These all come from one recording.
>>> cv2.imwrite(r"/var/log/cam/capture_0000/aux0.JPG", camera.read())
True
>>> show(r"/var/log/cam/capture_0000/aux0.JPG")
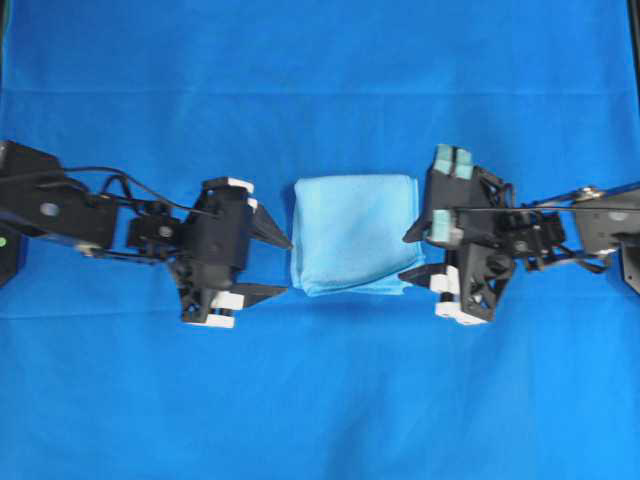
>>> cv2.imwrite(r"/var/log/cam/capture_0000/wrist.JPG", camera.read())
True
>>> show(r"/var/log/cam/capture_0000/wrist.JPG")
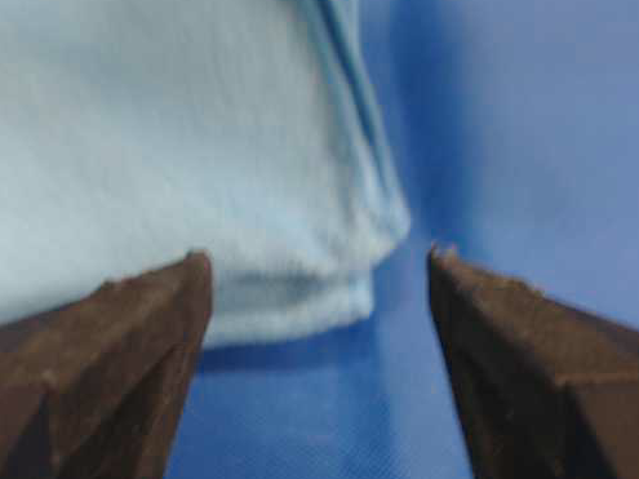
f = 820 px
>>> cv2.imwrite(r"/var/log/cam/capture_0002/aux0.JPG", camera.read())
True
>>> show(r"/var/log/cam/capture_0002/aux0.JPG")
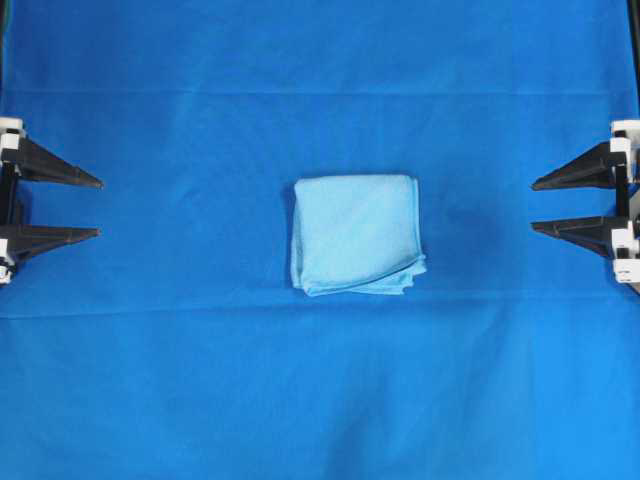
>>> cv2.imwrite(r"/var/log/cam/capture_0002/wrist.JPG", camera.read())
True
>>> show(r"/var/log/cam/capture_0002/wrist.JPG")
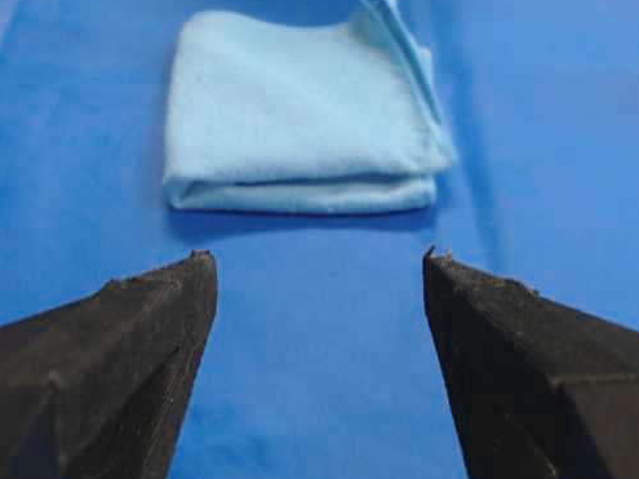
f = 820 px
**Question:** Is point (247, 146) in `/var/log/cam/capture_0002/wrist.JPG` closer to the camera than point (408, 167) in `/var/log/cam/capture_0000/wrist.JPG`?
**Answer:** no

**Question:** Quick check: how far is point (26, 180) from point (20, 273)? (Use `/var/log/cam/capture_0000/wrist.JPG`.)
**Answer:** 1.1 in

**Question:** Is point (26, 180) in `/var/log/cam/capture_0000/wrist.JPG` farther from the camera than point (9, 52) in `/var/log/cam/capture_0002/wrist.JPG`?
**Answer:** no

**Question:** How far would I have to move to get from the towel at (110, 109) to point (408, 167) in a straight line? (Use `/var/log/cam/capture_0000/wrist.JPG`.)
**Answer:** 3.4 in

